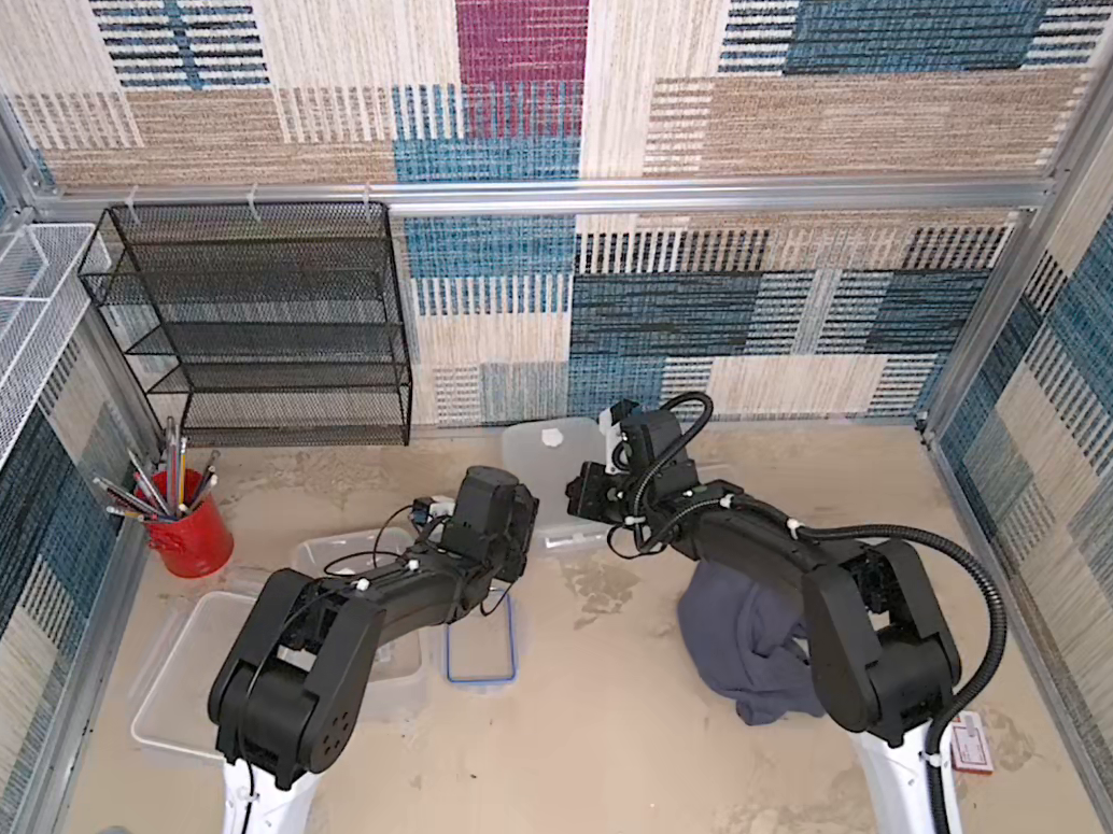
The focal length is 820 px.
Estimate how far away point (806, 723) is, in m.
0.932
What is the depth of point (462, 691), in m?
0.954
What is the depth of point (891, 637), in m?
0.620
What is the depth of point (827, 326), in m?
1.147
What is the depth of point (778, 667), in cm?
91.4
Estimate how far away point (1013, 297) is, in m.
1.066
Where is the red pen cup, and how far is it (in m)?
(188, 526), 1.013 m
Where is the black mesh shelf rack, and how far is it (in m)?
(252, 314), 1.112 m
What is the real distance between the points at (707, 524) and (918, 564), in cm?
19.4
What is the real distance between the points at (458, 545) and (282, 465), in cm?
46.8
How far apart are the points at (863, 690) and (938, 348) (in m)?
0.765
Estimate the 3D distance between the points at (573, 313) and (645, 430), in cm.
34.0
